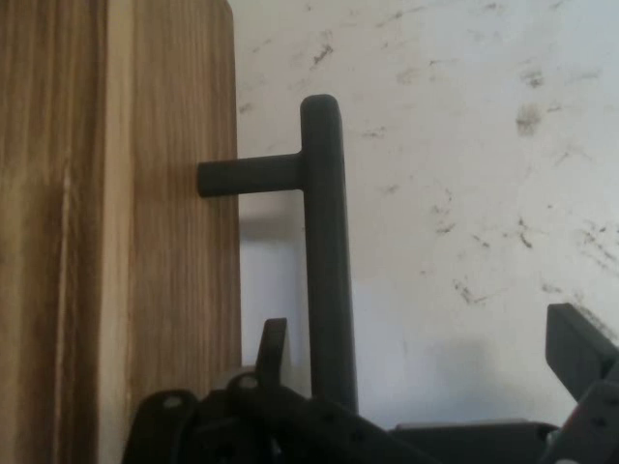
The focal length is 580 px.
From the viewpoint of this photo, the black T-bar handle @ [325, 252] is 20.2 centimetres away.
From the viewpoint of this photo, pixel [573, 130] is 26.6 centimetres away.
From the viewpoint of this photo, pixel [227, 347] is 24.4 centimetres away.
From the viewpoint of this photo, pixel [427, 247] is 26.8 centimetres away.
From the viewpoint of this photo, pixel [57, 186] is 15.5 centimetres away.
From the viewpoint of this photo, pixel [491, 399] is 25.0 centimetres away.
